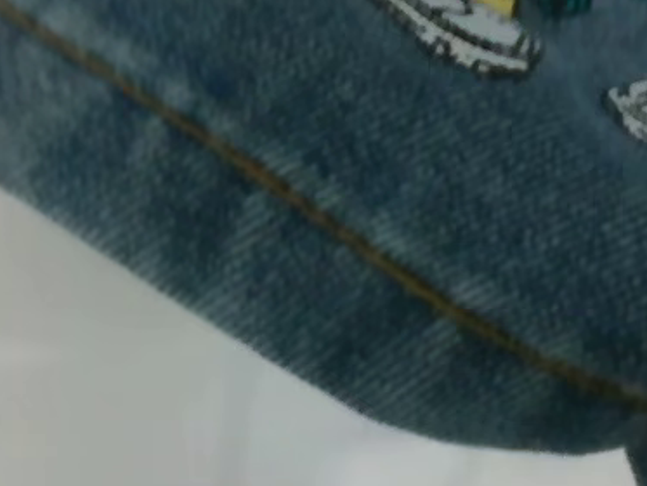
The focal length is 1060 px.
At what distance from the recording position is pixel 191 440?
0.235m

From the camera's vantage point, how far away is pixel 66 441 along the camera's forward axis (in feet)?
0.751

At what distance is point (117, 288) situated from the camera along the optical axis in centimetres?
21.9

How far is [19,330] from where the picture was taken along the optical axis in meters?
0.218

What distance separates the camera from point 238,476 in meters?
0.241

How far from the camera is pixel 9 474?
0.752 ft

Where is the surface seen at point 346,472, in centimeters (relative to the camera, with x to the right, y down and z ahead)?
(0.5, 5.4, 24.7)

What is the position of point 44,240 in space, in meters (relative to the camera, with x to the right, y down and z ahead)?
(-0.055, 0.000, 0.212)

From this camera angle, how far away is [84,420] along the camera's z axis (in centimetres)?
22.8

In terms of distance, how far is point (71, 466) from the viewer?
0.759 feet

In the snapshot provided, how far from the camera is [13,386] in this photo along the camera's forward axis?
222 mm
